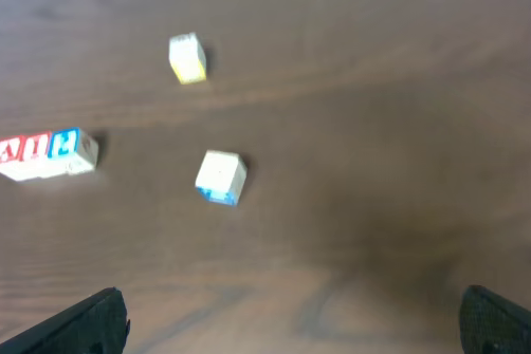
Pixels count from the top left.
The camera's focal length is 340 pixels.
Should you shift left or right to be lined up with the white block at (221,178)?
For the white block at (221,178), it's left.
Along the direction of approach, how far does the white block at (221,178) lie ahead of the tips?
18.7 cm.
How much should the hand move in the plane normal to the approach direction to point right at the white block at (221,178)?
Go 5.5 cm left and 3.8 cm down.
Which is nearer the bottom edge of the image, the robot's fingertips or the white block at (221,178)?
The robot's fingertips are nearer the bottom of the image than the white block at (221,178).
